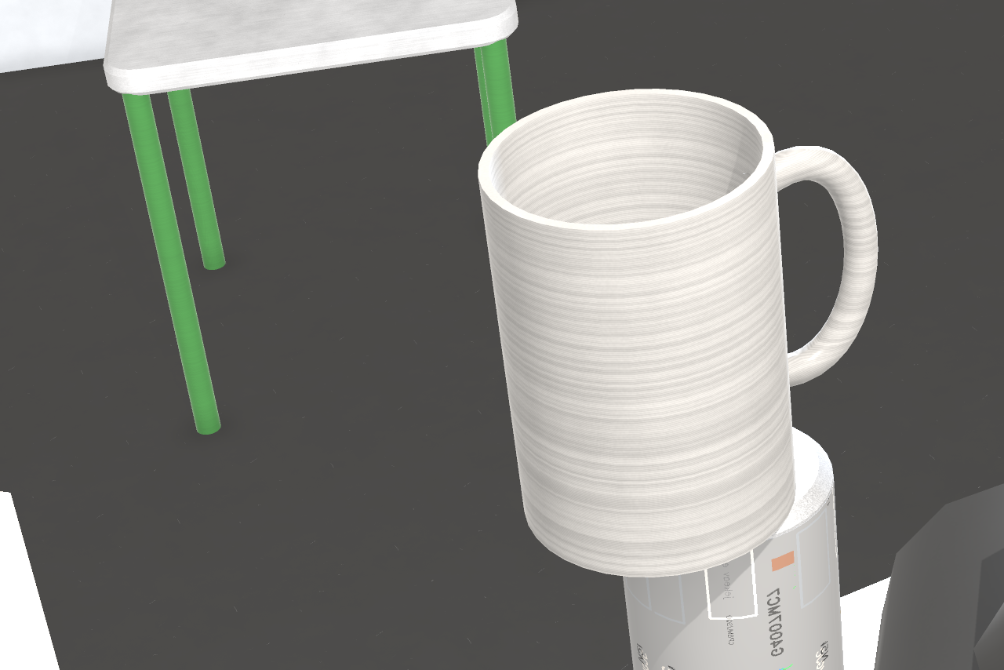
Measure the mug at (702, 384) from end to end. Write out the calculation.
True span ≈ 13.5 cm
Edge pixels: (661, 89), (727, 562)
Span in pixels = √((727 − 661)² + (562 − 89)²) = 478 px
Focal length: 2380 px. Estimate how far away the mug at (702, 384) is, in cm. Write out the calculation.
Depth = focal length × true span / span in pixels = 2380 × 13.5 / 478 = 67.2 cm
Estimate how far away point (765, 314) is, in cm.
64.8
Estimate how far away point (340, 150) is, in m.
3.286
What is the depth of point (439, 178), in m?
3.182
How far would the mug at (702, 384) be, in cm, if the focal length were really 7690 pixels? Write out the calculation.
Depth = focal length × true span / span in pixels = 7690 × 13.5 / 478 = 217.2 cm
